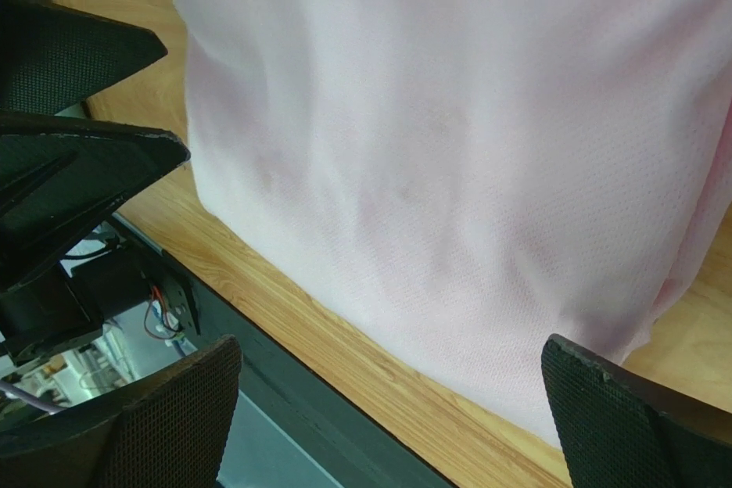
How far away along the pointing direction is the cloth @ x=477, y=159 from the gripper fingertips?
The cloth @ x=477, y=159: 4.0 centimetres.

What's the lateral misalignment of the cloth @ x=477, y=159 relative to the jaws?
It's 2.4 centimetres right.

